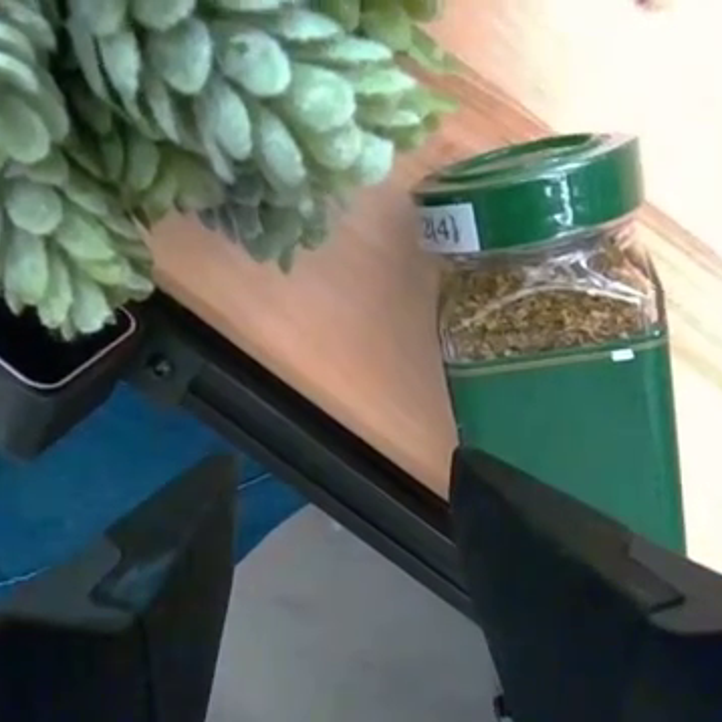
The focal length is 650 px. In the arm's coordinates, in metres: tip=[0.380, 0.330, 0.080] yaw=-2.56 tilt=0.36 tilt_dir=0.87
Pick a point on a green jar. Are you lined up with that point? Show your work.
Green jar: at (563, 343)
Spot straight below the gripper: (429, 312)
Error right in the picture ≈ 0.032 m
Error up in the picture ≈ 0.015 m, ignoring height (the point only appears below the landing spot because of the viewpoint)
Picture right, in the arm's axes = (cos(yaw), sin(yaw)) = (cos(-2.56), sin(-2.56)) = (-0.836, -0.549)
Picture up, in the arm's axes = (-sin(yaw), cos(yaw)) = (0.549, -0.836)
Move = error right × picture right + error up × picture up = 0.032 × (-0.836, -0.549) + 0.015 × (0.549, -0.836) = (-0.019, -0.030) m
Goal = tip + move = (0.380, 0.330) + (-0.019, -0.030) = (0.361, 0.300) m
Distance to move = √((-0.019)² + (-0.030)²) = 0.036 m
Lined up (within 0.02 m)? 0.036 ≥ 0.02, so no
